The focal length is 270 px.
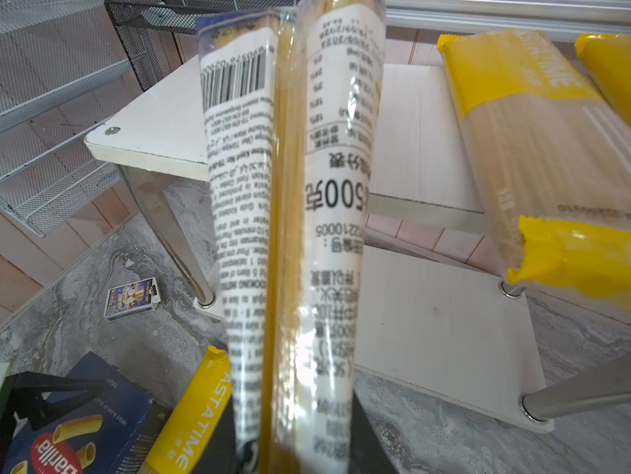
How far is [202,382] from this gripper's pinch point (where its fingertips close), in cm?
36.1

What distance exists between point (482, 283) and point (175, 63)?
68.4 centimetres

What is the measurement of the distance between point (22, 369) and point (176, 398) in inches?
11.18

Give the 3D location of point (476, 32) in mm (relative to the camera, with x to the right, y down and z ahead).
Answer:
(183, -220, 325)

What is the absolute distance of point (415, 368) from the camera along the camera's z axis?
1.238 feet

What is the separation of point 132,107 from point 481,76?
0.30 m

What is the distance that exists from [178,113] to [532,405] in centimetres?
49.0

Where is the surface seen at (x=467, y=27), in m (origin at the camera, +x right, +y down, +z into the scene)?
(0.172, -0.227, 0.323)

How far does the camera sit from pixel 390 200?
0.16 metres

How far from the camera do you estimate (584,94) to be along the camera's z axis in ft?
0.60

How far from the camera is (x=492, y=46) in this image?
0.800 feet

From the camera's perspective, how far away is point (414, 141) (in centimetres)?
20.0

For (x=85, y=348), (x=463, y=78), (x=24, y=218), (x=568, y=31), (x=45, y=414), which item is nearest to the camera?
(x=463, y=78)

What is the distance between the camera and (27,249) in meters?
0.49

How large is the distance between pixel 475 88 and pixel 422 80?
7.0cm

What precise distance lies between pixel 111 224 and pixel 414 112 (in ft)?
2.43

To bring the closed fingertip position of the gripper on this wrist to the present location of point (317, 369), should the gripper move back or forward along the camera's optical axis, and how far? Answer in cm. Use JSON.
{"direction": "back", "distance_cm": 4.3}

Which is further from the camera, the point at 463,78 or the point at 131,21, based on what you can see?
the point at 131,21

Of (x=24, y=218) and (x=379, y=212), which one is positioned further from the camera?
(x=24, y=218)

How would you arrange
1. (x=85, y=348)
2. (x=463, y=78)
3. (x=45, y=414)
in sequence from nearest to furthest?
1. (x=463, y=78)
2. (x=45, y=414)
3. (x=85, y=348)

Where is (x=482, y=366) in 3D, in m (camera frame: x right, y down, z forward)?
(0.220, 0.161, 0.385)

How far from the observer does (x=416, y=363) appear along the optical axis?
381 millimetres

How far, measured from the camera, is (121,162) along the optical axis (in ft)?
0.66

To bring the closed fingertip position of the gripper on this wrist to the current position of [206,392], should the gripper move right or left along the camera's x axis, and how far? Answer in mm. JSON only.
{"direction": "left", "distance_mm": 147}

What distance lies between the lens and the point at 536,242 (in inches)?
4.38

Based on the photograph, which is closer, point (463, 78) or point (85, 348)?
point (463, 78)

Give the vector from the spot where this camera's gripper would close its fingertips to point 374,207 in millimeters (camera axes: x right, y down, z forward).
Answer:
(47, -66, 75)
